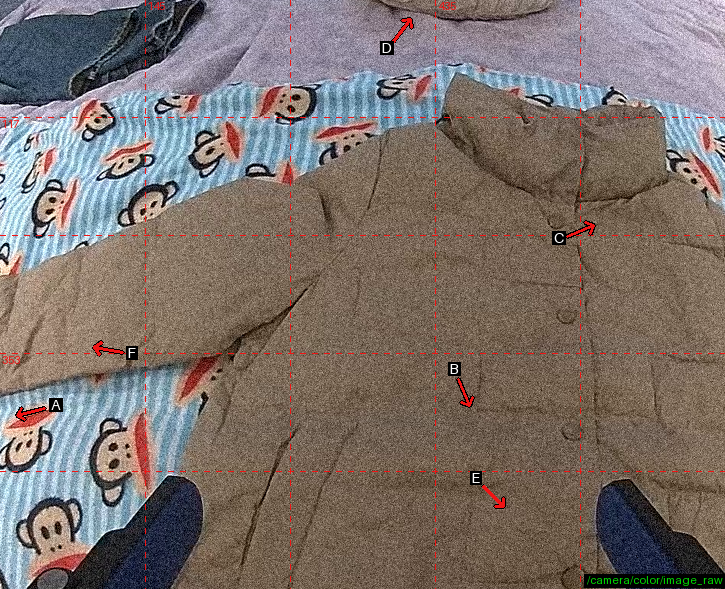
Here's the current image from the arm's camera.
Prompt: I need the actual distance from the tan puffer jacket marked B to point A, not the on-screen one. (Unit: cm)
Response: ~42.7 centimeters.

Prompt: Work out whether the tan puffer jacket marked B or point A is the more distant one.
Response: Point A.

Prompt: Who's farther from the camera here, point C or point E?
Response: Point C.

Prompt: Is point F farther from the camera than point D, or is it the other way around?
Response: Point D.

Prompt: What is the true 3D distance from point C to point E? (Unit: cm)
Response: ~27.5 centimeters.

